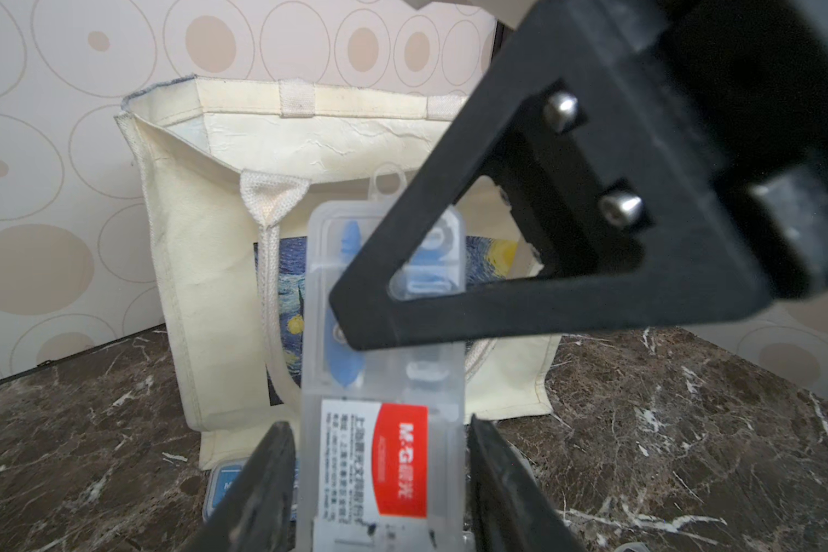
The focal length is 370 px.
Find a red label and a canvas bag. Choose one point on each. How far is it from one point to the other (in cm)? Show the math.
Red label: pixel (386, 417), depth ≈ 9.0 cm
Canvas bag: pixel (200, 247), depth ≈ 24.6 cm
Offset in the image plane ≈ 12.5 cm
Depth offset = 24.6 - 9.0 = 15.6 cm
Straight-line distance = √(offset in the image plane² + depth offset²) = √(12.5² + 15.6²) = 20.0 cm
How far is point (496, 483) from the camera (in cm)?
7.2
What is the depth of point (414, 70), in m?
0.642
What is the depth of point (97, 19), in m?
0.376
